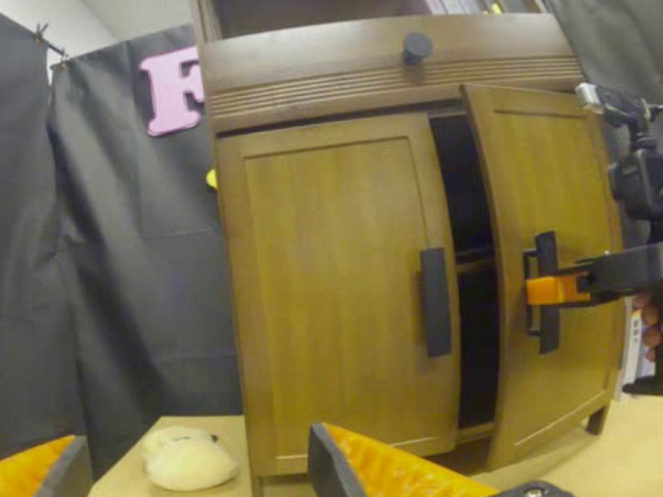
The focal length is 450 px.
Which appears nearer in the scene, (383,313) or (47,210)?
(383,313)

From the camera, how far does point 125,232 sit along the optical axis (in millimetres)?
1108

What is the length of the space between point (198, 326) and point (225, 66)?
85.5 cm

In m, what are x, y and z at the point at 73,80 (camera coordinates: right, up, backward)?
(-0.784, 0.609, -1.111)

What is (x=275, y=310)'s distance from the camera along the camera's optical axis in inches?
17.08

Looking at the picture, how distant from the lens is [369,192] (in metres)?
0.448

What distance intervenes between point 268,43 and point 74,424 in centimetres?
125.8

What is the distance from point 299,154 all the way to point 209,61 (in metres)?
0.163

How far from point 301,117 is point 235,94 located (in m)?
0.079

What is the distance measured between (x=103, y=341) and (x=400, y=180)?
40.58 inches

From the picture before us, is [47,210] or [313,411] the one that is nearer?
[313,411]

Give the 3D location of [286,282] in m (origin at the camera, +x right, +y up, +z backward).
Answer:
(-0.044, -0.038, -0.436)

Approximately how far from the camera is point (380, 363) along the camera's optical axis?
0.442 metres

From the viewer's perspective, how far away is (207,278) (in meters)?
1.119

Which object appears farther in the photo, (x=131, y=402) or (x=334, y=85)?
(x=131, y=402)

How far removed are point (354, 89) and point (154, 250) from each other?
86.0 cm

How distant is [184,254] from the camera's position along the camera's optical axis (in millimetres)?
1115

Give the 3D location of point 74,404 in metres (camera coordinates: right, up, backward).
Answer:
(-0.716, -0.558, -1.076)

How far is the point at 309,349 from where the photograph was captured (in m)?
0.436

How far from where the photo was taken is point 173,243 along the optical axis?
1115 millimetres

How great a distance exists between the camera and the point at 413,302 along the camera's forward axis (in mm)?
444
